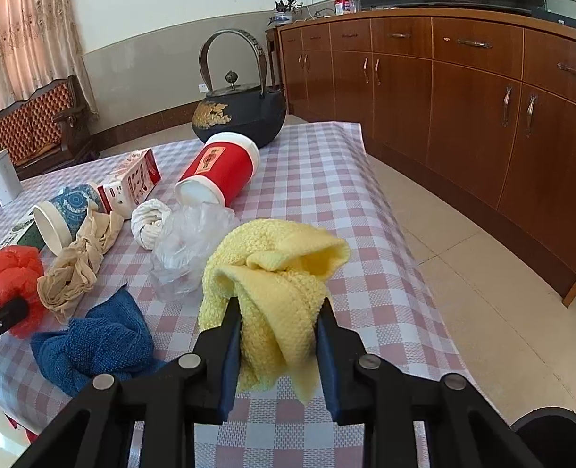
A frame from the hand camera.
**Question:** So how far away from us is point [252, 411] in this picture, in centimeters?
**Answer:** It's about 13.1 centimeters away.

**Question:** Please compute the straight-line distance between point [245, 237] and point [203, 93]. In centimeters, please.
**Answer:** Just about 276.0 centimeters.

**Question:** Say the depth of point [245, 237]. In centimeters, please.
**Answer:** Looks like 12.2 centimeters.

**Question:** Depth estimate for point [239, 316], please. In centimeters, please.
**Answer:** Roughly 10.0 centimeters.

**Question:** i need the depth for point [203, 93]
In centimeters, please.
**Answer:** 241.9 centimeters from the camera.

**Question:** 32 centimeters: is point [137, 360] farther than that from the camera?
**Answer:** no

